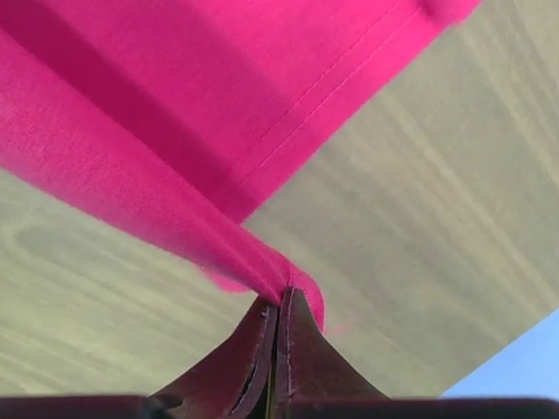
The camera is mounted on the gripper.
straight-line distance the hem at (294,145) to pixel (388,294): 10.0 centimetres.
straight-line distance pixel (179,158) to pixel (549,42): 14.4 centimetres.
straight-line distance pixel (153,156) to pixel (467,285): 17.4 centimetres.
straight-line distance pixel (427,324) to pixel (86,332): 16.8 centimetres.
pixel (549,42) observed depth: 19.4 centimetres.
pixel (388,294) range from camera: 25.0 centimetres.
